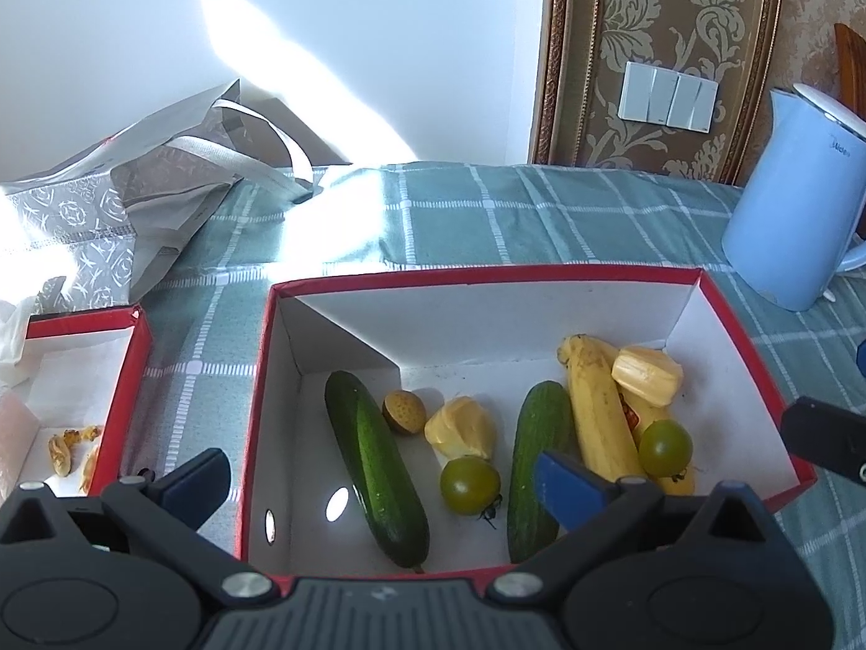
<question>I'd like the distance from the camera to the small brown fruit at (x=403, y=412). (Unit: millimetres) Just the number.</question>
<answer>293</answer>
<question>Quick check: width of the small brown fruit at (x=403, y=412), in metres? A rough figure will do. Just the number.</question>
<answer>0.03</answer>
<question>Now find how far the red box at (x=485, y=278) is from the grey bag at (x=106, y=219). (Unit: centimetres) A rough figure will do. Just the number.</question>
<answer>32</answer>
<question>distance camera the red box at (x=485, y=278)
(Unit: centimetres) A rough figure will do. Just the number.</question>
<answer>28</answer>
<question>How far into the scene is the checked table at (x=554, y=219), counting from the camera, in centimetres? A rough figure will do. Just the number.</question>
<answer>46</answer>
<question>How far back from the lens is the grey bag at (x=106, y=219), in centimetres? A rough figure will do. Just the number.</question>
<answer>34</answer>
